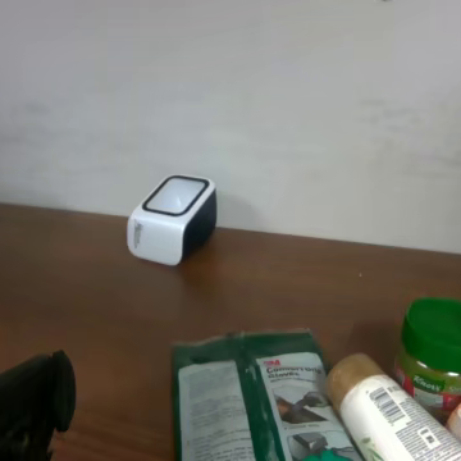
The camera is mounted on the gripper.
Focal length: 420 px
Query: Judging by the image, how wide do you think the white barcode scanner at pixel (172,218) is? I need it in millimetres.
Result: ~127 millimetres.
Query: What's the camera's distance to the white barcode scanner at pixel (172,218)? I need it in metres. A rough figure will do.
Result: ~0.54 metres.
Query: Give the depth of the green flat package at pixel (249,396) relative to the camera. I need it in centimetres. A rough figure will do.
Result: ~33 centimetres.
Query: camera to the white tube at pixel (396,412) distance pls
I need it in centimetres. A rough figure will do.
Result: ~29 centimetres.
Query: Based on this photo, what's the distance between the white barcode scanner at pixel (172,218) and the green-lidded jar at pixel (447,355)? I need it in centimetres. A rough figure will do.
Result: ~37 centimetres.
